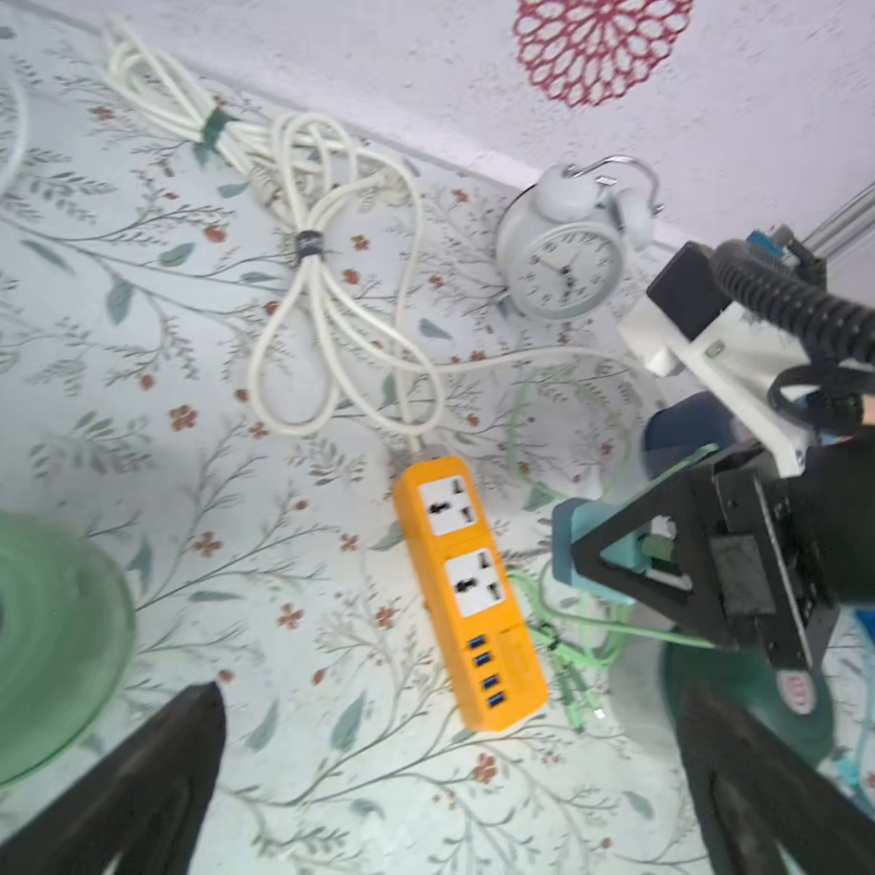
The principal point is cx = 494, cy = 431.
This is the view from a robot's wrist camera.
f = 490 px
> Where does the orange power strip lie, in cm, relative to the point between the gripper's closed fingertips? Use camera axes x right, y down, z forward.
0.8, 5.4, 20.9
